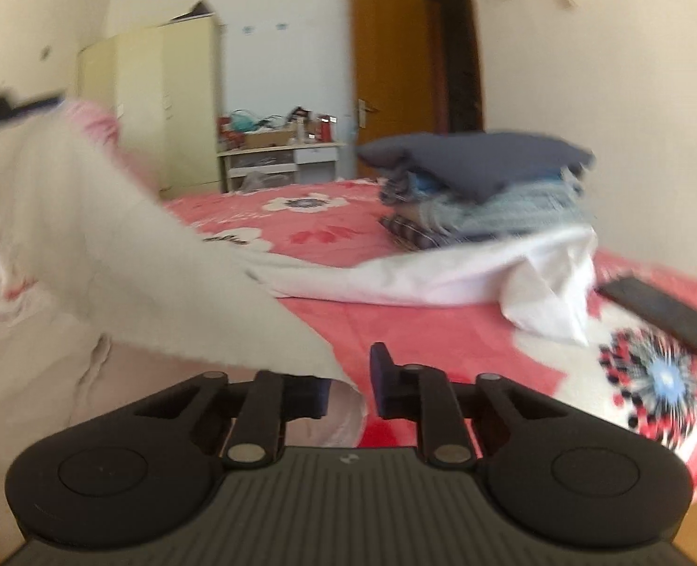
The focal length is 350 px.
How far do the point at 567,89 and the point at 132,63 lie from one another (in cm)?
259.1

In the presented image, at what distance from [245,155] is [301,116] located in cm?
57.5

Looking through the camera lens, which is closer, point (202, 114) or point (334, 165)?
point (202, 114)

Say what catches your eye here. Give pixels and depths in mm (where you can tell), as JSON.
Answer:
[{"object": "pink floral bed", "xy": [437, 327], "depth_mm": 265}, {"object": "black phone", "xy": [662, 310]}, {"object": "wooden door", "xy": [389, 74], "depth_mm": 2228}, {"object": "cream wardrobe", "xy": [164, 103], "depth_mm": 1867}, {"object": "cluttered white dresser", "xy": [281, 154], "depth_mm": 2180}]

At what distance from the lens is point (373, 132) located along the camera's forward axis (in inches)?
90.66

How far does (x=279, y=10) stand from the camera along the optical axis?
6.928ft

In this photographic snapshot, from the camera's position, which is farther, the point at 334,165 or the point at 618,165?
the point at 334,165

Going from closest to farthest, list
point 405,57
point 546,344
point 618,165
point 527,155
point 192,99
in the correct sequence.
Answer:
1. point 546,344
2. point 527,155
3. point 618,165
4. point 192,99
5. point 405,57

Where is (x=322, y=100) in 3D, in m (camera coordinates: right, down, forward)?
(-0.204, -1.417, 2.444)

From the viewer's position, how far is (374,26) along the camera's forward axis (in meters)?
2.03

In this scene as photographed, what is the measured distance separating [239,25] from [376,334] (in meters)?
2.90

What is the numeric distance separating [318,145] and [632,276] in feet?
7.06

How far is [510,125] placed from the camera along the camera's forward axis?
5.308ft

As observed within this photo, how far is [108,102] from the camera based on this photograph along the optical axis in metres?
1.73

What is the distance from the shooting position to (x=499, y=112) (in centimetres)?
168.3

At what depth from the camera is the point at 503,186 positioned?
1.050ft

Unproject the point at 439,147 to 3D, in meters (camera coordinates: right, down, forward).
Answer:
(0.100, -0.146, 0.350)

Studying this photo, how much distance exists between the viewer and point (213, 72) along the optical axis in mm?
1929
